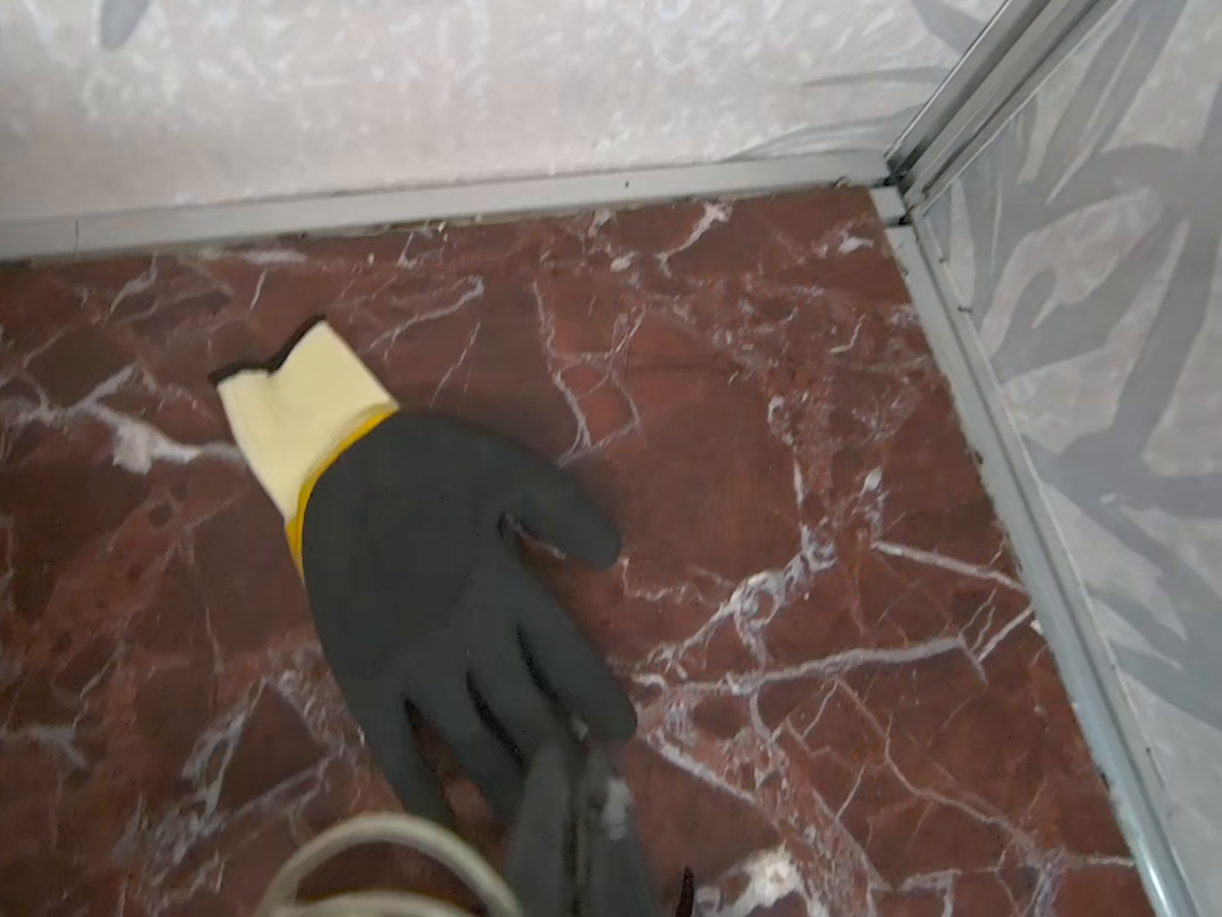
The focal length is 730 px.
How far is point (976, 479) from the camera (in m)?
0.405
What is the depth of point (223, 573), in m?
0.335
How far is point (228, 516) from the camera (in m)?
0.345
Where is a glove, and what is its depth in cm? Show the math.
Pixel: (408, 501)
Endpoints: (314, 621), (576, 485)
Size in the image = √((576 - 314)² + (621 - 485)²) = 295 px
Physical size ≈ 12.4 cm
Distance = focal length · physical size / size in the image = 730 · 12.4 / 295 = 30.7 cm
